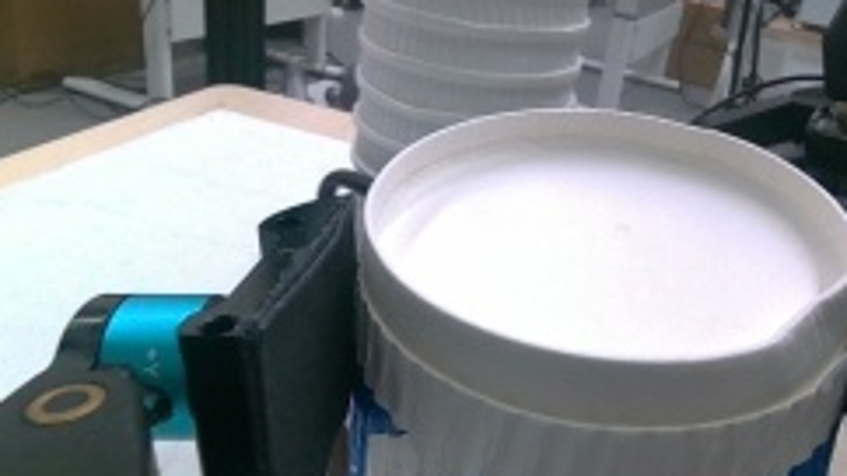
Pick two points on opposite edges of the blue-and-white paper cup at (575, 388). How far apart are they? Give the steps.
True span ≈ 5.4 cm
Edge pixels: (367, 381), (842, 397)
Apparent span = sqrt((842 - 367)^2 + (397 - 381)^2) = 475 px
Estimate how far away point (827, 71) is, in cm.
22.5
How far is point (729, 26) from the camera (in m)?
1.95
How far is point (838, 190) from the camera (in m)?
0.23
